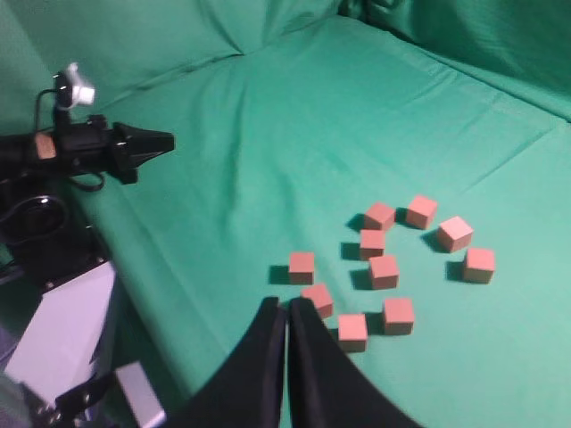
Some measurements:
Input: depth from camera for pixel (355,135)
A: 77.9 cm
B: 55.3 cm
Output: A
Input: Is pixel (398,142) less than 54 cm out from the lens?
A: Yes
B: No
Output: B
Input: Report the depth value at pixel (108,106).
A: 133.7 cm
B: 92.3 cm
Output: B
